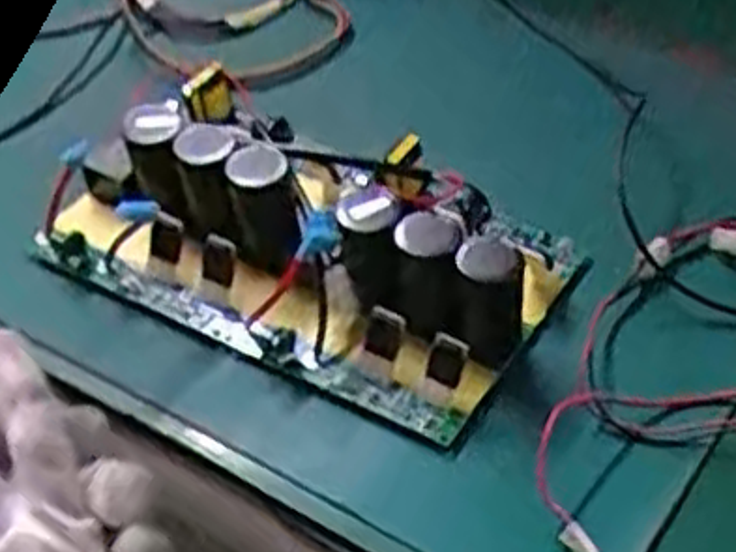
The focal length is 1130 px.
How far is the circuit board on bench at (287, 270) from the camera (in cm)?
54.0
